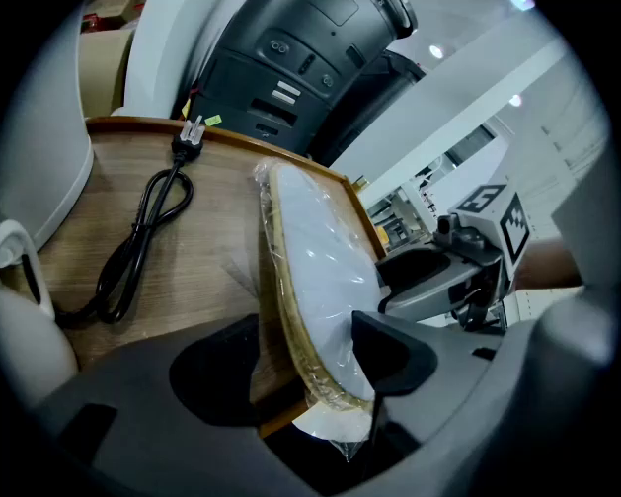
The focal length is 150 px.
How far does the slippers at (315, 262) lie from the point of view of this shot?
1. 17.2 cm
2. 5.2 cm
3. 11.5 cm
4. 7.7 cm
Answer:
3.
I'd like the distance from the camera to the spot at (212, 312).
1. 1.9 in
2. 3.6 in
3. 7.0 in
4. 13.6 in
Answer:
2.
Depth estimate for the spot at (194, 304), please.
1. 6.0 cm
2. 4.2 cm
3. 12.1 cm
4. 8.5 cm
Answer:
4.
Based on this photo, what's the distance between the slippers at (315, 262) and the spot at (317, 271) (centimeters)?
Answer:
0.7 cm
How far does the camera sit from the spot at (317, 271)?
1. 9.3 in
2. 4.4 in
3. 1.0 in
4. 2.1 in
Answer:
2.
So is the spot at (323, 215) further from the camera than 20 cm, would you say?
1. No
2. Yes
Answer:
1.
